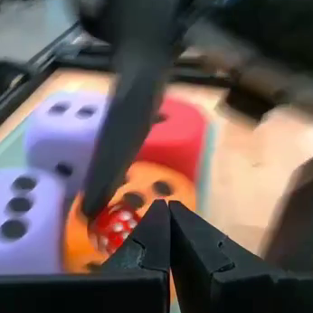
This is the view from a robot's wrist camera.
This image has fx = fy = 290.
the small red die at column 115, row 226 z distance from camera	6.3 inches.
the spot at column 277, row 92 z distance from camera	5.1 inches.
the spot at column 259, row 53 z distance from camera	4.4 inches.
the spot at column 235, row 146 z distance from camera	14.8 inches.
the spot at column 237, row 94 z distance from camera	6.0 inches.
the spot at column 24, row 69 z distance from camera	17.4 inches.
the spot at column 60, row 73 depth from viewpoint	19.3 inches.
